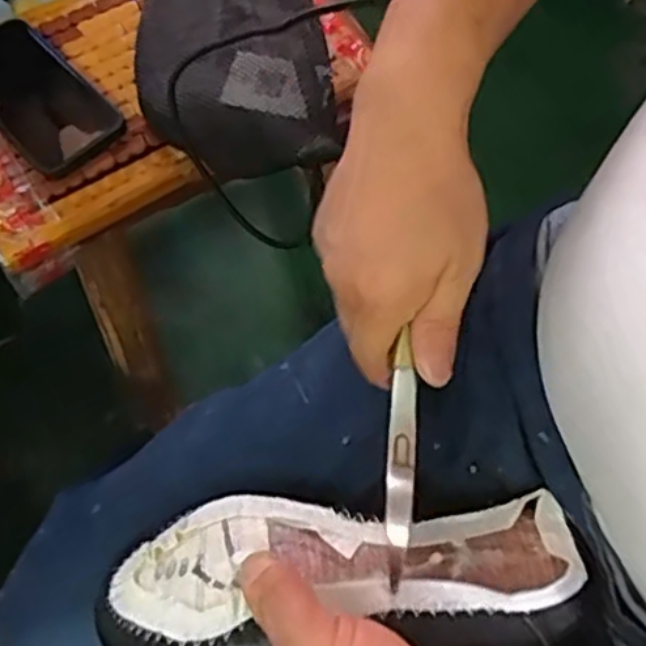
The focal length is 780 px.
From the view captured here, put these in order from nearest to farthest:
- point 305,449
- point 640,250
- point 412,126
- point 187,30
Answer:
point 640,250, point 412,126, point 305,449, point 187,30

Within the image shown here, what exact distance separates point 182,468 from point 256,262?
0.592m

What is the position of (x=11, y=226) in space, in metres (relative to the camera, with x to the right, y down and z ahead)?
(-0.237, -0.074, 0.588)

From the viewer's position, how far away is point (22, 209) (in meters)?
0.590

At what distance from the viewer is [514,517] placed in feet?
1.315

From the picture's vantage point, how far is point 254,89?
57.6 cm

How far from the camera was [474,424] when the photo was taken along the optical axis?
0.415 metres

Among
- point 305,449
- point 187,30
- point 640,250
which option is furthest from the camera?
point 187,30

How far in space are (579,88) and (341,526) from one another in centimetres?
102.5

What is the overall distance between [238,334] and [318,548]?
0.639 meters

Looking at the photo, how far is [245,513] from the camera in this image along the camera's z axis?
1.331 ft

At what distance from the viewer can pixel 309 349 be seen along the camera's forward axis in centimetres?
46.5

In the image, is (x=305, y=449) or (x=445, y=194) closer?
(x=445, y=194)

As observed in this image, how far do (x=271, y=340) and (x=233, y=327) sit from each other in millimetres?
51

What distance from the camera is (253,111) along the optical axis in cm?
57.4

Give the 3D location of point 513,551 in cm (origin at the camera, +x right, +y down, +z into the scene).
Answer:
(8.9, 10.4, 39.0)

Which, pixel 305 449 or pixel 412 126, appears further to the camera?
pixel 305 449

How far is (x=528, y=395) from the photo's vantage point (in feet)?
1.303

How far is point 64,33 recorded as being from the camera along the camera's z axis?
652mm

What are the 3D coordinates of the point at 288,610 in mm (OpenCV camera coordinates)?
(-14, 112, 335)

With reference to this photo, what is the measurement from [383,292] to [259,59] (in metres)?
0.303

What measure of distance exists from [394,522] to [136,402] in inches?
26.23

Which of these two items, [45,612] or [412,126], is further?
[45,612]
